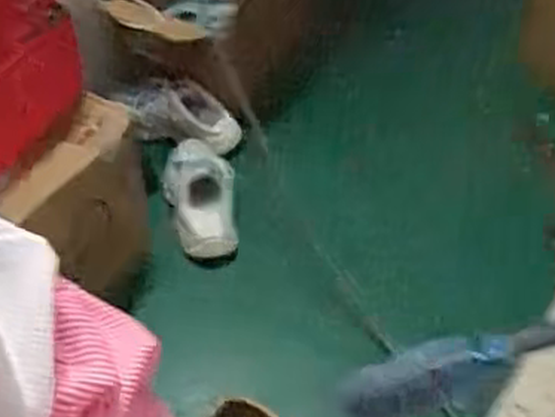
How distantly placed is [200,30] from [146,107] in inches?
6.91

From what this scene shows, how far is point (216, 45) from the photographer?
1.511m

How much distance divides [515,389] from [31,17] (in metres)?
0.781

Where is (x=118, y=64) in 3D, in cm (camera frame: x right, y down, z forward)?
(-30.0, -27.0, 163.6)

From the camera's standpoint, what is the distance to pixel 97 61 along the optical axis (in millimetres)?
1643

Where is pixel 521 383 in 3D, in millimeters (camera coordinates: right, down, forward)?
(131, 95, 482)

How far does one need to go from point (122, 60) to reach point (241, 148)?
1.036ft

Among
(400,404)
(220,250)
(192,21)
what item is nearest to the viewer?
(400,404)

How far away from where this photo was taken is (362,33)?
4.481 ft

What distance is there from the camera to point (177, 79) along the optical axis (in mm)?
1595

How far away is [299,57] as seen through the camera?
1.415 m

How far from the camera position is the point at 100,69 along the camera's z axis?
1.650m

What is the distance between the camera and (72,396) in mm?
272

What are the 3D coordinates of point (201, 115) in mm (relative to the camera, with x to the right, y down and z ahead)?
(-137, -165, 1562)

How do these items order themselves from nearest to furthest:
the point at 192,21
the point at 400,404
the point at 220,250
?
1. the point at 400,404
2. the point at 220,250
3. the point at 192,21

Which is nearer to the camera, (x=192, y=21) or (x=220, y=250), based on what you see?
(x=220, y=250)

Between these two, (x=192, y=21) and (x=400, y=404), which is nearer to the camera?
(x=400, y=404)

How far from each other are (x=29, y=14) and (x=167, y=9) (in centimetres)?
56.1

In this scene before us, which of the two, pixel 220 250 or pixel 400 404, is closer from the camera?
pixel 400 404

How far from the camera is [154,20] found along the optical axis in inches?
61.32

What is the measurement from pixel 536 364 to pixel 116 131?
0.829m

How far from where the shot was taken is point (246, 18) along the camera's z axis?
1428mm

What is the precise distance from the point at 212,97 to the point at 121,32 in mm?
206
